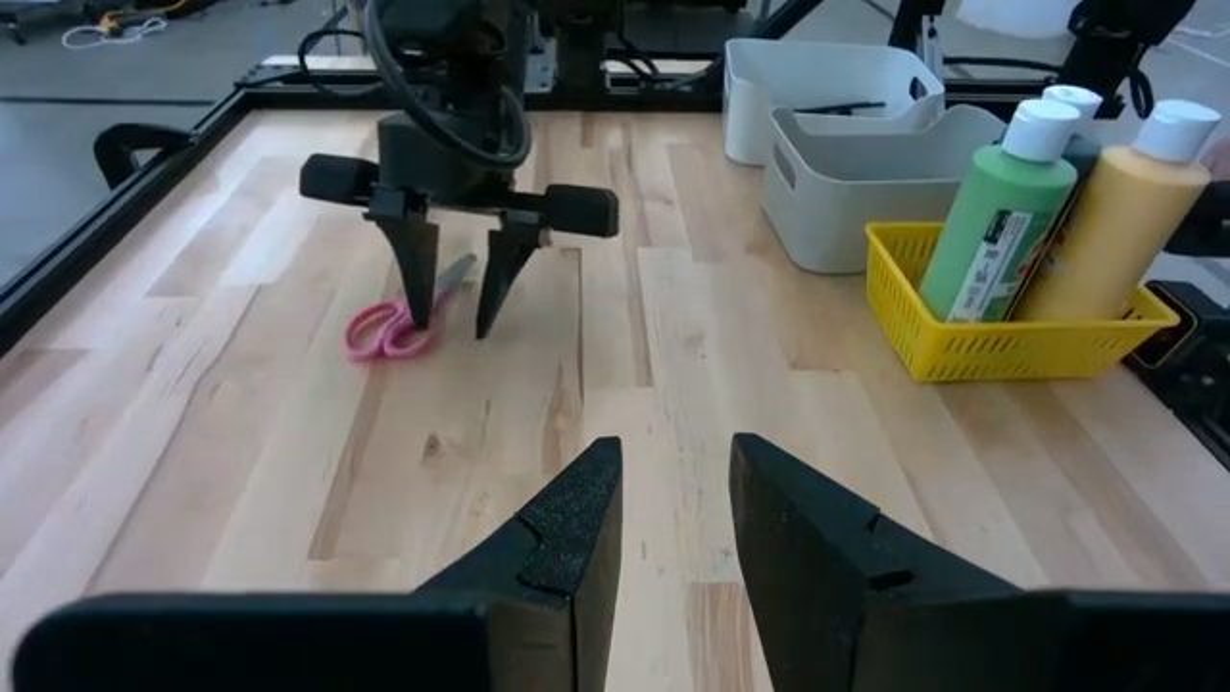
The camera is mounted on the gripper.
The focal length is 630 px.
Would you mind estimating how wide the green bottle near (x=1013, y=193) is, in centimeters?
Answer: 4.9 centimeters
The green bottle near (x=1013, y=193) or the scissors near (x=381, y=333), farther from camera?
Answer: the scissors
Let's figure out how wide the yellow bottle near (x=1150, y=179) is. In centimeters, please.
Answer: 4.9 centimeters
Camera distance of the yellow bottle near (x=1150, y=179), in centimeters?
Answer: 31.1 centimeters
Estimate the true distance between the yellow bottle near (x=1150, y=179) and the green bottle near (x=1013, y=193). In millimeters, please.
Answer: 71 millimeters
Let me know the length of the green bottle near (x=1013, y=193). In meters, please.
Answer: 0.122 meters
